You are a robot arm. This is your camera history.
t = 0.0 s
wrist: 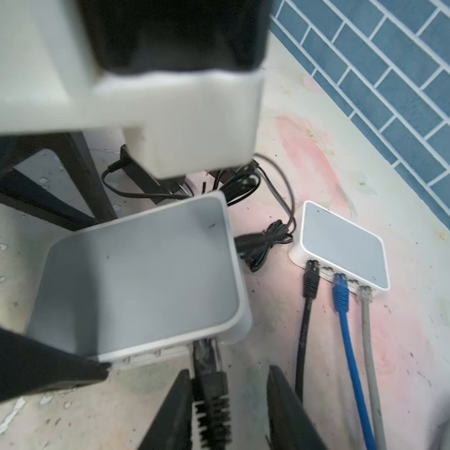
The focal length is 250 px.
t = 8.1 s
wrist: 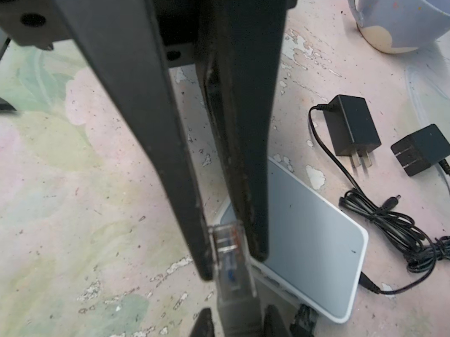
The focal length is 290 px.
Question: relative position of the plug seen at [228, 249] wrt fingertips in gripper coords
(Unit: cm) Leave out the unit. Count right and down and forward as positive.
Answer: [-0.1, -2.4, 0.5]

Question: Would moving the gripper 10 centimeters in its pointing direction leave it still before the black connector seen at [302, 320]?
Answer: No.

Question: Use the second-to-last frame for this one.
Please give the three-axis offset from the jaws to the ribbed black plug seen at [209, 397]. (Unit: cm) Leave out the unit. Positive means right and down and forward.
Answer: [-0.5, 0.5, -0.3]

